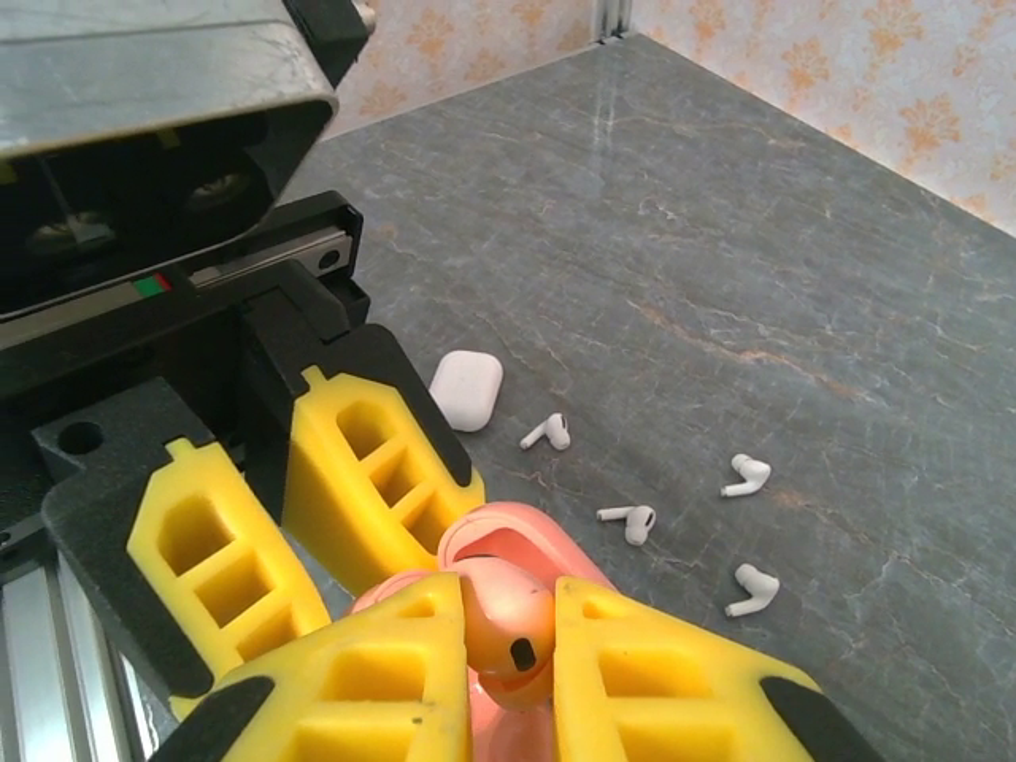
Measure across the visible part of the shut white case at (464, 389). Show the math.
True size ≈ 4.5 cm
Endpoints: (432, 380), (496, 399)
Size in the image = √((496 − 432)² + (399 − 380)²) = 67 px
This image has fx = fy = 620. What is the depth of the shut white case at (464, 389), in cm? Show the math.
Depth = focal length × true size ÷ size in the image = 620 × 4.5 ÷ 67 = 41.6 cm
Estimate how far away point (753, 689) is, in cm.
6.1
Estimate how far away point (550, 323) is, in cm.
46.7
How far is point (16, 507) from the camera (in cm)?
11.4
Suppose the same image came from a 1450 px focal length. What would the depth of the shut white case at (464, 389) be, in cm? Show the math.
Depth = focal length × true size ÷ size in the image = 1450 × 4.5 ÷ 67 = 97.4 cm
